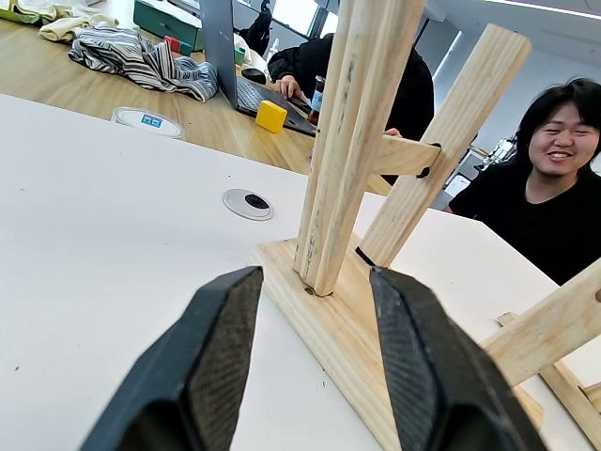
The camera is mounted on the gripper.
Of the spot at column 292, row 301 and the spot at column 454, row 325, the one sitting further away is the spot at column 292, row 301.
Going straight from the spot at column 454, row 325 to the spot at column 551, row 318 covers one hundred ninety-one millimetres.
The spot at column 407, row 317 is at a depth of sixty-seven millimetres.
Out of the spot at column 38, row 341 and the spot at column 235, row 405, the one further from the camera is the spot at column 38, row 341.
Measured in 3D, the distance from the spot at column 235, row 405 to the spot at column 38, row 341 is one hundred thirty-three millimetres.
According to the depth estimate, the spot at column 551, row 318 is one hundred ninety-six millimetres from the camera.
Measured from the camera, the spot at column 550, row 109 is seven hundred ninety-six millimetres away.
